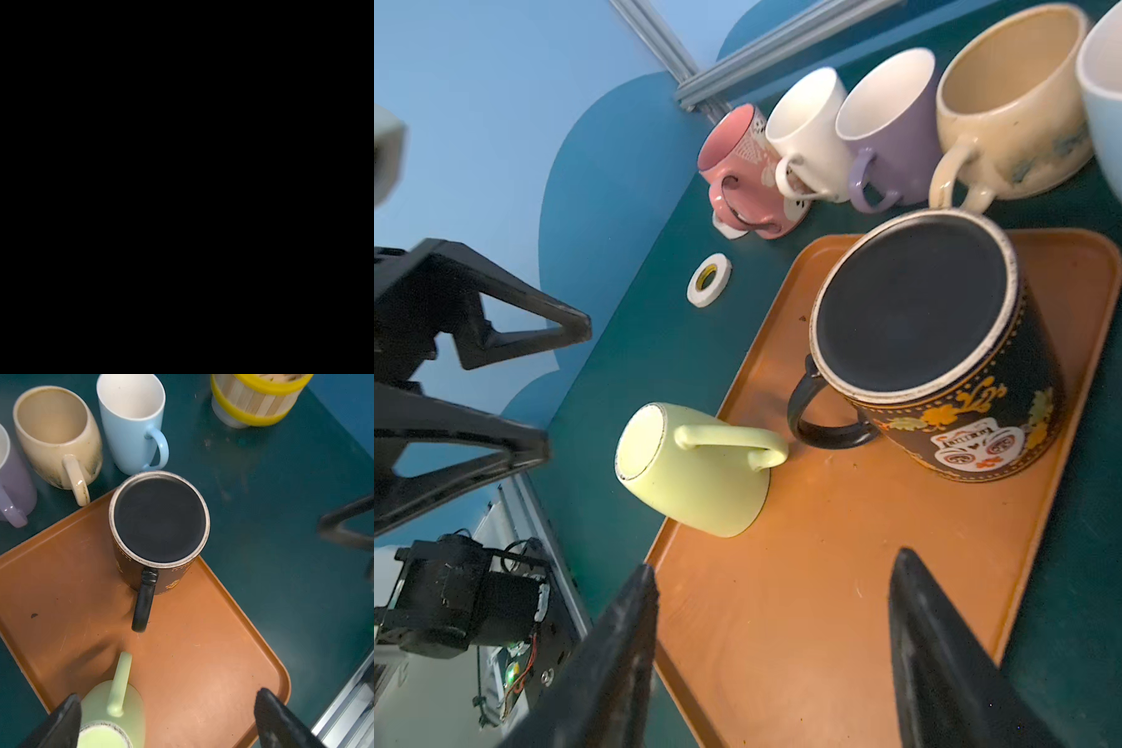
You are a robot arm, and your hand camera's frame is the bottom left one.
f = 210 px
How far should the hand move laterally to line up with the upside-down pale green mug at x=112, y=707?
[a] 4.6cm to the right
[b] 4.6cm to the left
[b]
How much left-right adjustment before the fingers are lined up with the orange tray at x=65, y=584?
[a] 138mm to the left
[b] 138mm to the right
[a]
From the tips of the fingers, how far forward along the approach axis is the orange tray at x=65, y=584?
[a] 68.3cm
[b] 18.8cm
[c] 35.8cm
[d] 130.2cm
[b]
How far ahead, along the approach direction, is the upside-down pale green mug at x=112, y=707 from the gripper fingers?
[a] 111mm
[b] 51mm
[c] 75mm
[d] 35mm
[b]
